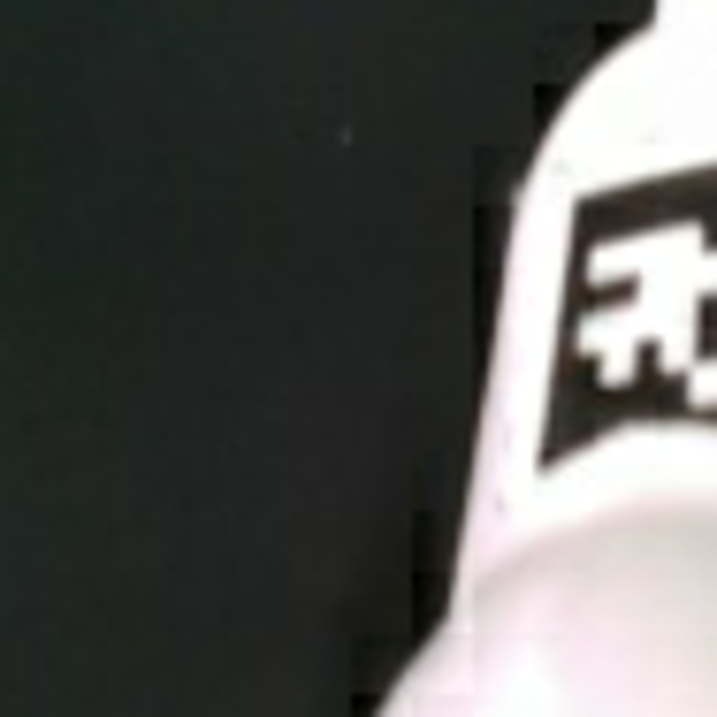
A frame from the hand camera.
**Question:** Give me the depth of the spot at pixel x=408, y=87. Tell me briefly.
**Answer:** 17 cm.

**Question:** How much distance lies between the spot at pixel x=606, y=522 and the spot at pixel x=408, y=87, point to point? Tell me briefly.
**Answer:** Around 9 cm.

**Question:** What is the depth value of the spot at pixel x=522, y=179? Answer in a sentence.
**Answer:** That's 16 cm.

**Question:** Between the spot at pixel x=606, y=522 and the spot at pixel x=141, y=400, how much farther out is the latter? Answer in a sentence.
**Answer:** That's about 7 cm.

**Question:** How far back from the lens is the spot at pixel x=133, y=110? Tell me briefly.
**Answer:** Close to 17 cm.

